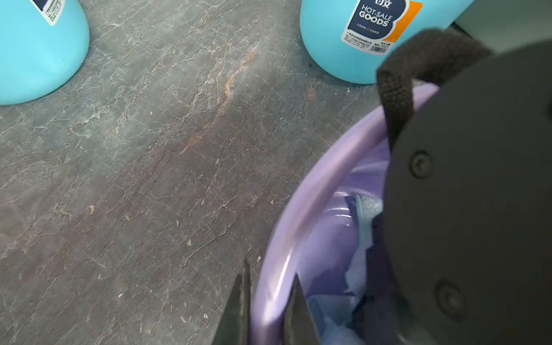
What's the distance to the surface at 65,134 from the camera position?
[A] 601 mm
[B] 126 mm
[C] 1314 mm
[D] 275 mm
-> D
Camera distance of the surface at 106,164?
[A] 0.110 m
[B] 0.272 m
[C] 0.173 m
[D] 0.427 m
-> B
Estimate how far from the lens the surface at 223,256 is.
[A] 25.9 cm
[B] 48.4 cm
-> A
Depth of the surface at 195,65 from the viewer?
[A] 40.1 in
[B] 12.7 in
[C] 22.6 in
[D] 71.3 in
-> B
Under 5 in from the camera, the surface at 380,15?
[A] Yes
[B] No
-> B
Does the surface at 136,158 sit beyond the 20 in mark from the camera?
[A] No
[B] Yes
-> A
